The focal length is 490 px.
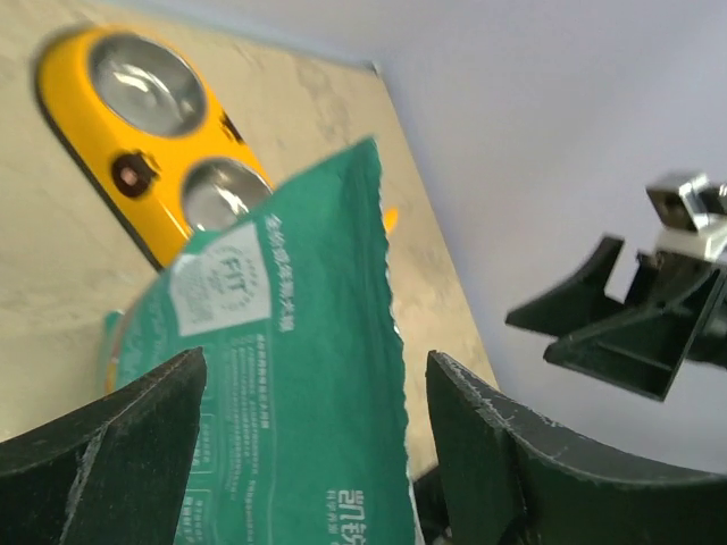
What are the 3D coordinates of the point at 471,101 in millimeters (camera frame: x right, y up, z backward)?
(200, 316, -914)

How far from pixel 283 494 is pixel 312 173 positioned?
15.9 cm

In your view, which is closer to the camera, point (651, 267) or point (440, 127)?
point (651, 267)

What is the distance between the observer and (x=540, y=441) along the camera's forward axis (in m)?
0.083

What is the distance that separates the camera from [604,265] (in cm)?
42.9

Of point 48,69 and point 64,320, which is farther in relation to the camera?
point 48,69

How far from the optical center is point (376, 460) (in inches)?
8.43

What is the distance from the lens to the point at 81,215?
48.7cm

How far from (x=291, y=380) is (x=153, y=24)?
1.981 feet

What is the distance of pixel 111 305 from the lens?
18.85 inches

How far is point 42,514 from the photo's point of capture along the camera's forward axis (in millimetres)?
62

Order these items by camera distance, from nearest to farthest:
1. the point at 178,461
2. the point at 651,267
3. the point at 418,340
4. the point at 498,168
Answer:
the point at 178,461
the point at 651,267
the point at 418,340
the point at 498,168

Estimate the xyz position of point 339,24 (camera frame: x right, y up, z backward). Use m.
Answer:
(-0.043, 0.429, -0.843)

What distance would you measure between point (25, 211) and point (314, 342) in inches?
15.01

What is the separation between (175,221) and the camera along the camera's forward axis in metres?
0.512

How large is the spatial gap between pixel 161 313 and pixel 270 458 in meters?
0.117

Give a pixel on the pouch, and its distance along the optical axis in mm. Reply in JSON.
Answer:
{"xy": [295, 376], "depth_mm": 240}

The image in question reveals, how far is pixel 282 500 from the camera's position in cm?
23.8
